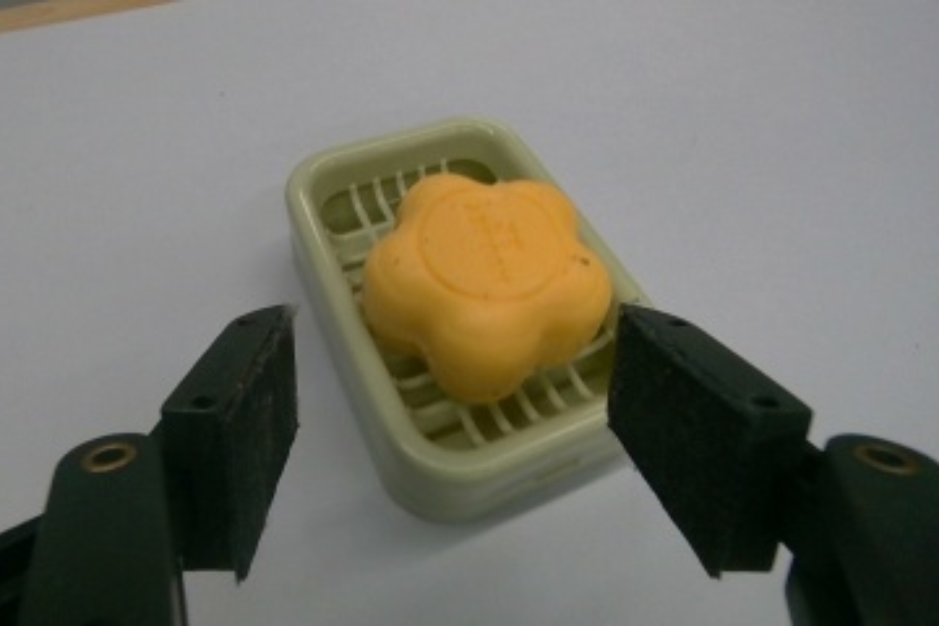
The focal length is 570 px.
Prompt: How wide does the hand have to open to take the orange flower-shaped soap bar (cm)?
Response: approx. 6.3 centimeters

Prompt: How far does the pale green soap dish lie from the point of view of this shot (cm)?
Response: approx. 13.4 centimeters

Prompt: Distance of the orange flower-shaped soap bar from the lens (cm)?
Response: approx. 14.7 centimeters

